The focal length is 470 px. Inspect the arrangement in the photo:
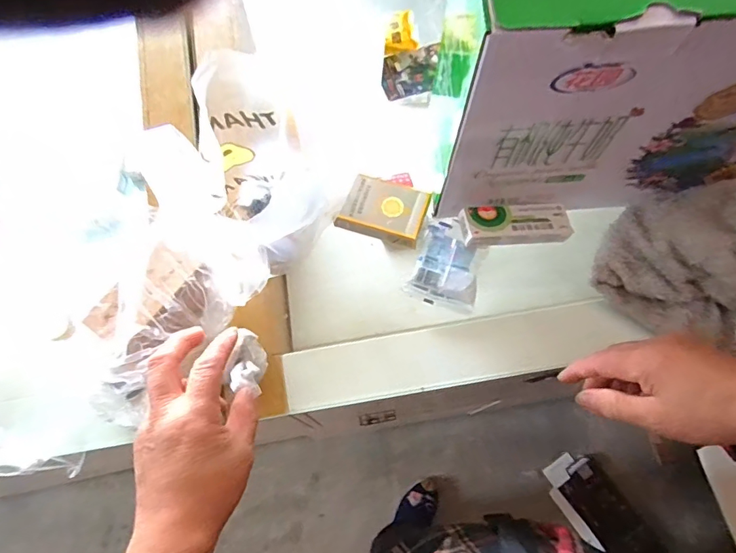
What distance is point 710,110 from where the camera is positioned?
1.241 feet

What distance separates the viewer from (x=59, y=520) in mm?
1282

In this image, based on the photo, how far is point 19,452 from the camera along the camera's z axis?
0.382 m

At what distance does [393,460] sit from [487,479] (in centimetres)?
26.1

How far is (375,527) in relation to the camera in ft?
3.928

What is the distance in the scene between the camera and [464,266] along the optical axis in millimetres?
467

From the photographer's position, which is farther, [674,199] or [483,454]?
[483,454]

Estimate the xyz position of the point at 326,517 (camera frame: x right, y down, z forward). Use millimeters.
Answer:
(-111, 634, 1175)

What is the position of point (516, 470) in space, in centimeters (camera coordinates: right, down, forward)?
(40.3, 53.4, 125.7)

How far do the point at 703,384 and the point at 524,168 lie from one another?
0.221 metres

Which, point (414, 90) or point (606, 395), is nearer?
point (606, 395)

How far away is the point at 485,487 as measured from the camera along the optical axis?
1.252 meters

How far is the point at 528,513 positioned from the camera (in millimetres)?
1225

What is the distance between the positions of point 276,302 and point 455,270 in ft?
0.707

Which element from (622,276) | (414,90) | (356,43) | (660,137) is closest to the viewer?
(660,137)

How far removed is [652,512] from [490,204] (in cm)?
115.5

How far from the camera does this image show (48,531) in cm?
126.0

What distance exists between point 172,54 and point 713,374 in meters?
0.637

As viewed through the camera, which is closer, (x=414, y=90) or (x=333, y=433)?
(x=414, y=90)

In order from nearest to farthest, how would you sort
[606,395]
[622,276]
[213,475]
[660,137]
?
[213,475], [606,395], [660,137], [622,276]

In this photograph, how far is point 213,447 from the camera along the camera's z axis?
29.3 cm

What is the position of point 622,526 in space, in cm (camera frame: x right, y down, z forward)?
(64.7, 64.1, 116.5)

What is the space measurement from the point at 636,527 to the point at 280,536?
0.909m
